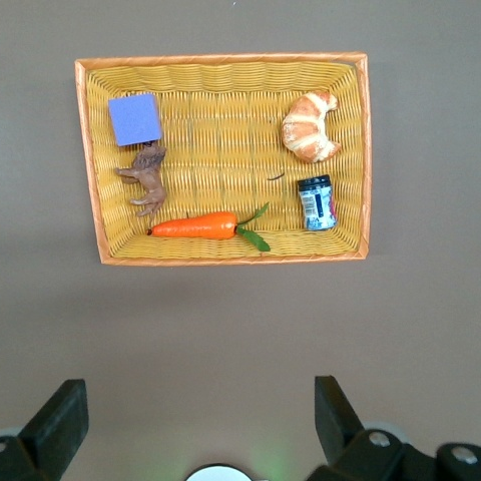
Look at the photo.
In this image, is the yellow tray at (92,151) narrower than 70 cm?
yes
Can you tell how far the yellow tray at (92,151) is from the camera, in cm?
The yellow tray at (92,151) sits about 53.0 cm away.
